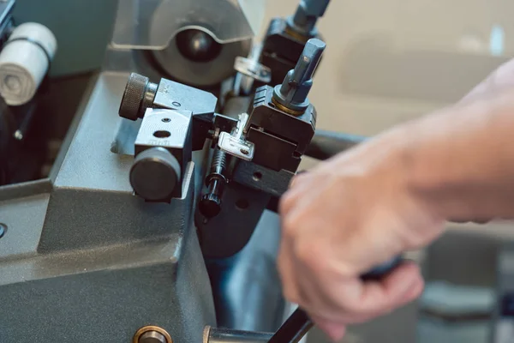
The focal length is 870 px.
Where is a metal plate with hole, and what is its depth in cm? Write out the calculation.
Pixel: (164, 129)
Edge pixels: (137, 135), (190, 122)
Size in pixels = sqrt((190 - 137)^2 + (135 - 122)^2) = 55 px
Physical size: about 3.4 cm
Distance from the camera = focal length * physical size / size in pixels = 870 * 3.4 / 55 = 53.8 cm
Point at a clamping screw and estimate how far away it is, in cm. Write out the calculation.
Pixel: (300, 79)
Edge pixels: (285, 108), (319, 39)
Size in pixels = sqrt((319 - 285)^2 + (108 - 39)^2) = 77 px
Physical size: about 4.9 cm
Distance from the camera = focal length * physical size / size in pixels = 870 * 4.9 / 77 = 55.4 cm
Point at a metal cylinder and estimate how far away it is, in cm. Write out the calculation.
Pixel: (214, 185)
Edge pixels: (208, 217), (222, 151)
Size in pixels = sqrt((222 - 208)^2 + (217 - 151)^2) = 67 px
Physical size: about 4.6 cm
Distance from the camera = focal length * physical size / size in pixels = 870 * 4.6 / 67 = 59.7 cm
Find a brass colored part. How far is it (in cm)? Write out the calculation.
Pixel: (287, 109)
Edge pixels: (271, 101), (301, 115)
Size in pixels = sqrt((301 - 271)^2 + (115 - 101)^2) = 33 px
Physical size: about 2.1 cm
Distance from the camera = focal length * physical size / size in pixels = 870 * 2.1 / 33 = 55.4 cm
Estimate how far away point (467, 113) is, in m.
0.429
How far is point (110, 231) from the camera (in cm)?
56.3
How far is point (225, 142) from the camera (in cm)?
57.3
